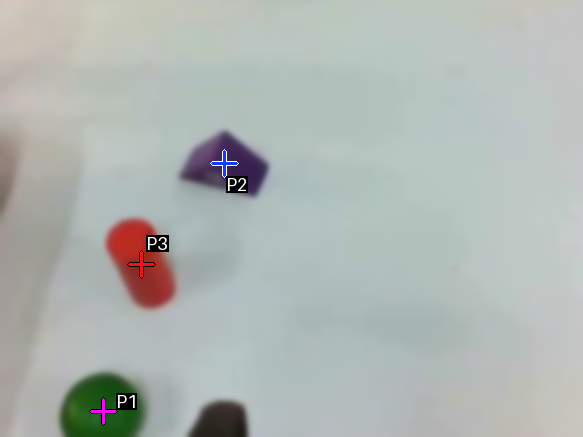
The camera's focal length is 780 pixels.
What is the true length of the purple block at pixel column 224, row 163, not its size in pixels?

5.6 centimeters

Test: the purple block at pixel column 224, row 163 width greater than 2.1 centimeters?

yep

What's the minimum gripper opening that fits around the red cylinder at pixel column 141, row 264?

2.7 centimeters

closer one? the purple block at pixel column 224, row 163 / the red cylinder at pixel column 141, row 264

the red cylinder

